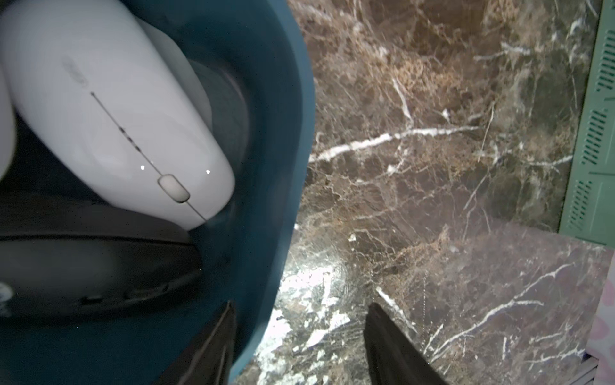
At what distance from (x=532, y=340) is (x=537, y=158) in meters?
0.27

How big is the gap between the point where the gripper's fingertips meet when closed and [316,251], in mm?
73

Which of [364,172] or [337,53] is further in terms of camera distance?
[364,172]

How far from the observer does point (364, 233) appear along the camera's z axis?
180mm

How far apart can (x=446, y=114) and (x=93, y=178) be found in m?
0.24

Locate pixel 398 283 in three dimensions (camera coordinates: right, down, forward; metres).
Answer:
(0.094, 0.081, 0.204)

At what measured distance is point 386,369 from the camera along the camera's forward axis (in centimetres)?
7.5

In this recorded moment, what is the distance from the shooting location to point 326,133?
0.15m

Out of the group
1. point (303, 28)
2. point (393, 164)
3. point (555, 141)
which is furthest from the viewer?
point (555, 141)

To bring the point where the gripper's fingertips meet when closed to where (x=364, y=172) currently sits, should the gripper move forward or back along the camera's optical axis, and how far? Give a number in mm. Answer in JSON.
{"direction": "forward", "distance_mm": 75}

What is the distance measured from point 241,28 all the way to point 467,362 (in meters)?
0.40

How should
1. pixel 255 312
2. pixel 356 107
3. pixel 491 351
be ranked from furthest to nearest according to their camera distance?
pixel 491 351 → pixel 356 107 → pixel 255 312

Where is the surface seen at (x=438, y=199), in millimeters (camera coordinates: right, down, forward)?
(130, 7, 203)

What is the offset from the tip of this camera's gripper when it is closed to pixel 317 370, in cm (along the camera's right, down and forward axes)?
(1.5, 9.5, 9.3)

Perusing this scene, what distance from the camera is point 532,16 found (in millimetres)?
204

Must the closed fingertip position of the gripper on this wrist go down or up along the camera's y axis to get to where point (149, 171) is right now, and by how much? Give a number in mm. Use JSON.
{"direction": "up", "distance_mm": 58}

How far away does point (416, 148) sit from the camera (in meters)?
0.18

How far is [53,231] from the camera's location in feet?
0.23

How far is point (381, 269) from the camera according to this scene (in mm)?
194

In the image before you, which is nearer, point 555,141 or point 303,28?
point 303,28

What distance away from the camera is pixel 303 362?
18.1 centimetres

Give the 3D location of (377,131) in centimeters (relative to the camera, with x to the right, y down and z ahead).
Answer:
(6.0, -4.4, 16.7)

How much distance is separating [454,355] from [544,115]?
0.907ft

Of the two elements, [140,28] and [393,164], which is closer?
[140,28]

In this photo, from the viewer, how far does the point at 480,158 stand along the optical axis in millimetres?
214

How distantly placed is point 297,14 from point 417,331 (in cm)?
28.6

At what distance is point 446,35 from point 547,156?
0.677 feet
